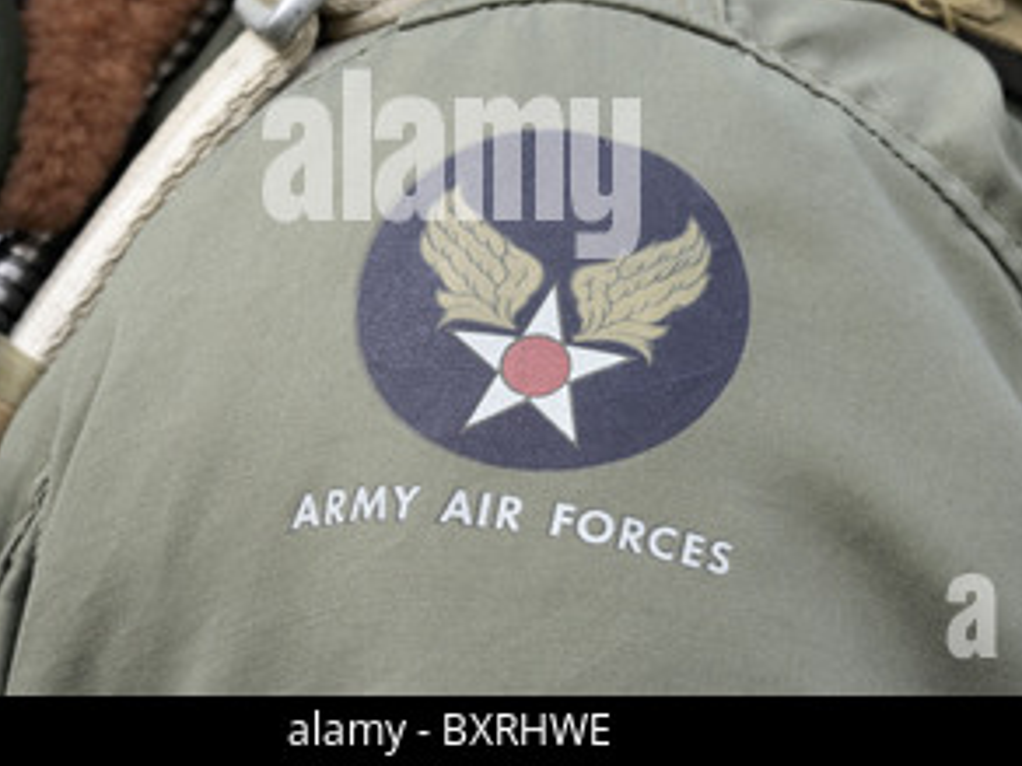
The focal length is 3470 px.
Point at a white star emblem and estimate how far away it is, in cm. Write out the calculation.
Location: (537, 369)
Edges: (463, 344), (631, 358)
Size in pixels = sqrt((631 - 463)**2 + (358 - 344)**2) = 169 px
True size ~ 3.2 cm
Distance from the camera = focal length * true size / size in pixels = 3470 * 3.2 / 169 = 65.7 cm
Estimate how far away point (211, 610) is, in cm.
66.5
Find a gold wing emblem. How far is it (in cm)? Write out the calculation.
Location: (642, 292)
Edges: (575, 337), (708, 246)
Size in pixels = sqrt((708 - 575)**2 + (337 - 246)**2) = 161 px
True size ~ 3.1 cm
Distance from the camera = focal length * true size / size in pixels = 3470 * 3.1 / 161 = 66.8 cm
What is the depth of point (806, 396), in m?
0.660
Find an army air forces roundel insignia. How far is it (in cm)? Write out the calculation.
Location: (554, 302)
Edges: (358, 320), (747, 288)
Size in pixels = sqrt((747 - 358)**2 + (320 - 288)**2) = 390 px
True size ~ 7.5 cm
Distance from the camera = focal length * true size / size in pixels = 3470 * 7.5 / 390 = 66.7 cm
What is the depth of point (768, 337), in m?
0.665
